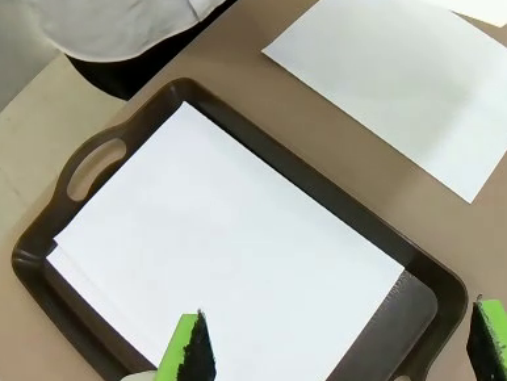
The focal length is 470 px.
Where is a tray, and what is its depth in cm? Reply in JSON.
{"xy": [422, 312], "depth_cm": 44.2}
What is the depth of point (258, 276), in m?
0.449
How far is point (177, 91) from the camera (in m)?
0.502
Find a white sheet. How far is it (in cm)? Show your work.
Location: (197, 226)
Opposite edges: (150, 360), (288, 183)
Apparent size = √((288 − 150)² + (360 − 183)²) = 224 px
Real size ≈ 22.6 cm
Distance = focal length × real size / apparent size = 470 × 22.6 / 224 = 47.4 cm
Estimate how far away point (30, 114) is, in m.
1.487
